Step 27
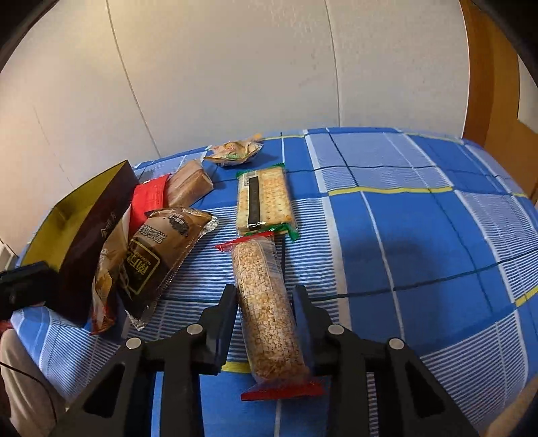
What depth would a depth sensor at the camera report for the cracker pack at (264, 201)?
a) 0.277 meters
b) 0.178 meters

b

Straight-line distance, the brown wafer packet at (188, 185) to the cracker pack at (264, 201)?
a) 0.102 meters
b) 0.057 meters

a

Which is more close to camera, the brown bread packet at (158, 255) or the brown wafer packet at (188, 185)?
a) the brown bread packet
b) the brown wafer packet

a

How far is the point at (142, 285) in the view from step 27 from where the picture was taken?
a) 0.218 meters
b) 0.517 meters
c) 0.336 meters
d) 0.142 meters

d

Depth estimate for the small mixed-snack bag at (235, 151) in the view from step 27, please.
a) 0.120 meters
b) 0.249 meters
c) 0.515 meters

b

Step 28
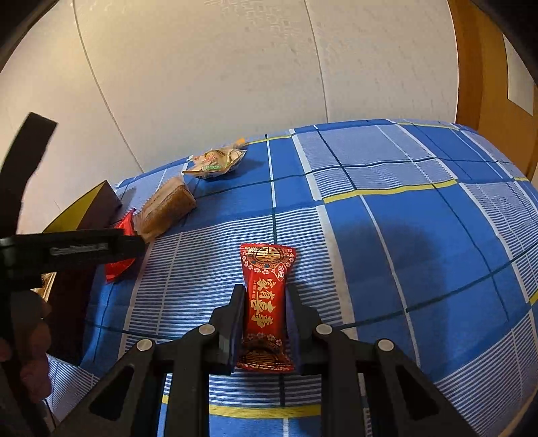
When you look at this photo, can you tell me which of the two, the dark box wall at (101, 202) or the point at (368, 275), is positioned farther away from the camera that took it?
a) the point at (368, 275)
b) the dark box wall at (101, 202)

b

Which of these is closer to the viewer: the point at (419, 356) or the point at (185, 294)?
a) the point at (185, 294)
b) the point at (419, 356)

b

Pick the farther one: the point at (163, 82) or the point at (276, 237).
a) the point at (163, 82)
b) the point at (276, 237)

a

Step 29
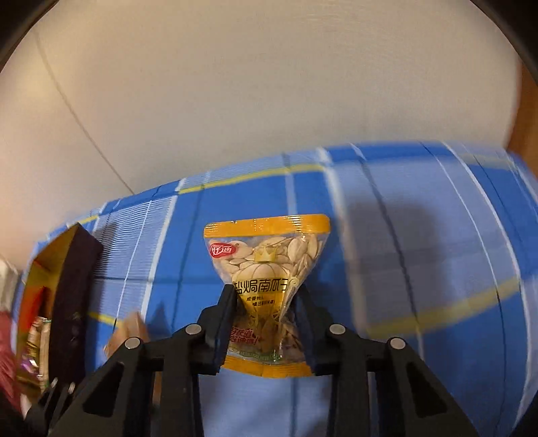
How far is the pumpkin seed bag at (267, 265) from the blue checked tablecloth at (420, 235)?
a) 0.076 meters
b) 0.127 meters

b

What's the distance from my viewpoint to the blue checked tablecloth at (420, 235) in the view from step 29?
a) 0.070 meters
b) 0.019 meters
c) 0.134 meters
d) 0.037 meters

c

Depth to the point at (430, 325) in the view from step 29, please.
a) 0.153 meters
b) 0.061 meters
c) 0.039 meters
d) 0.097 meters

d

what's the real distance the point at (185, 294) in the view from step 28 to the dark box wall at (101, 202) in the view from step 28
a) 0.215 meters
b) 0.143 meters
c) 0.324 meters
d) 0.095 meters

a

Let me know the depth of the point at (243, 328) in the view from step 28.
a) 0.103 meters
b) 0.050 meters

a

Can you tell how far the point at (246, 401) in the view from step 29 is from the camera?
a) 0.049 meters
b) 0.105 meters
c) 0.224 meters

b

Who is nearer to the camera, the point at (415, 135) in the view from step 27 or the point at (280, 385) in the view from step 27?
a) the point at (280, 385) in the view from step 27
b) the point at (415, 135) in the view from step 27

a

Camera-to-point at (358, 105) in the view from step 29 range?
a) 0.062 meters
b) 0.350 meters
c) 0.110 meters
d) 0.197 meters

d

